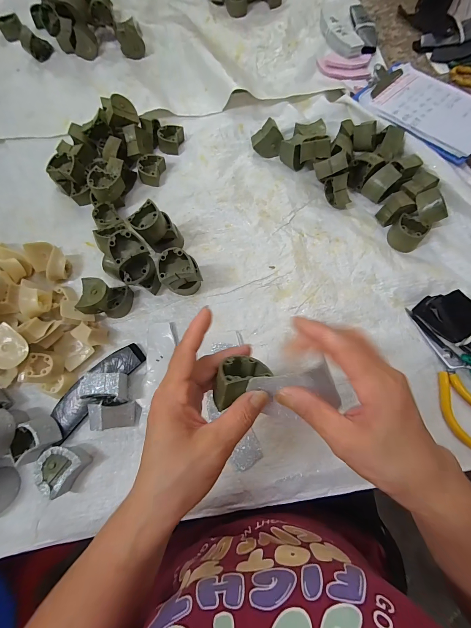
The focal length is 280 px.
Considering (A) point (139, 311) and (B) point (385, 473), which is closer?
(B) point (385, 473)

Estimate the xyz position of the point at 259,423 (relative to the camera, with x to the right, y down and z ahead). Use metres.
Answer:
(0.031, 0.141, 0.354)

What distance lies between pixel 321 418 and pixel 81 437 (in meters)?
0.319

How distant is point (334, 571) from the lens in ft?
0.629

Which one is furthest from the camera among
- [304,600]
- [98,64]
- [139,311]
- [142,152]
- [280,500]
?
[98,64]

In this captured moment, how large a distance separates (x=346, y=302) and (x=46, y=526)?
0.478 metres

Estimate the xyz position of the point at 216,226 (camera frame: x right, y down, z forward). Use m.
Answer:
(-0.031, -0.142, 0.446)

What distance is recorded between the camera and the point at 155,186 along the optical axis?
476 millimetres

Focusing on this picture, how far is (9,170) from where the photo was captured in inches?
19.04

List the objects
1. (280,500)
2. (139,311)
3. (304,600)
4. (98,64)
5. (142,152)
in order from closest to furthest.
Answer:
(304,600), (280,500), (139,311), (142,152), (98,64)

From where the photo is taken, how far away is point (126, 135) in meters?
0.460

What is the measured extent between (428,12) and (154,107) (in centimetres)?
59.5

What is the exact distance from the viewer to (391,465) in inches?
7.08

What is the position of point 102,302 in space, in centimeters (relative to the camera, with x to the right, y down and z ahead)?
(-17.9, -1.6, 37.1)

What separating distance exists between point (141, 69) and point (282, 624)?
820 mm

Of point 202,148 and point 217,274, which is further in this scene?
point 202,148

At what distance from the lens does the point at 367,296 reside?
39.7 centimetres

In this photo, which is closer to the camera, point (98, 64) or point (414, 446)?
point (414, 446)

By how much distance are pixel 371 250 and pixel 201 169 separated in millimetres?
312

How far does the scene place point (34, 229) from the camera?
45.3 cm

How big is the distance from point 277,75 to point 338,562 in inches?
28.94

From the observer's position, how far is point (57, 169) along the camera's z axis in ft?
1.430

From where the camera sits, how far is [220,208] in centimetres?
45.1
